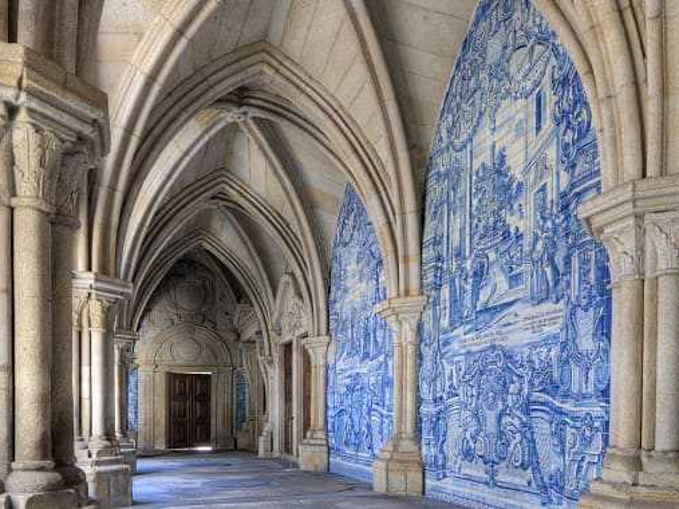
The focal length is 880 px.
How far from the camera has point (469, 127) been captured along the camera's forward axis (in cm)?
835

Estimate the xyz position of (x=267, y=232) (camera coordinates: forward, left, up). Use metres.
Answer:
(15.61, 1.28, 0.39)

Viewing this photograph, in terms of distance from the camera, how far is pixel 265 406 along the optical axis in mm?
20771

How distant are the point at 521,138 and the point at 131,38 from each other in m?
3.78

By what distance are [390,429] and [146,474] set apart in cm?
491

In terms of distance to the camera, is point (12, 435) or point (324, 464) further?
point (324, 464)

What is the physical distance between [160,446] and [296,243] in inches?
343

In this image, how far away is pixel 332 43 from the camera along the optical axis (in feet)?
30.4

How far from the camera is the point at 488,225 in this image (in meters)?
7.77

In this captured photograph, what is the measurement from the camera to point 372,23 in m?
8.56

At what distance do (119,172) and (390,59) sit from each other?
3.07m

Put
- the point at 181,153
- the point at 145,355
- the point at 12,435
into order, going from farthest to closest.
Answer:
1. the point at 145,355
2. the point at 181,153
3. the point at 12,435

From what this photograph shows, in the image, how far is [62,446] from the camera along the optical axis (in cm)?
352

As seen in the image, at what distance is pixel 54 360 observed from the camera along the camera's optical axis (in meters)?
3.59

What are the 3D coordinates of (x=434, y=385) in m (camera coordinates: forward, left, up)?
(9.17, -1.00, -1.37)

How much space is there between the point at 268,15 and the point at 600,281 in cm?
510

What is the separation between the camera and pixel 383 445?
34.7ft

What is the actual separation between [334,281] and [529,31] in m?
7.43

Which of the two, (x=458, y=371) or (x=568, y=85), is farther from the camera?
(x=458, y=371)

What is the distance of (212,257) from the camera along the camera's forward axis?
21.0 m

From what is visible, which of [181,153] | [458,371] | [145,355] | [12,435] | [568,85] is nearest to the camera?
[12,435]

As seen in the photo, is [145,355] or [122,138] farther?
[145,355]

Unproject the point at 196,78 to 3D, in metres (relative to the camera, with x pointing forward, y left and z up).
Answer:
(9.67, 1.57, 1.93)
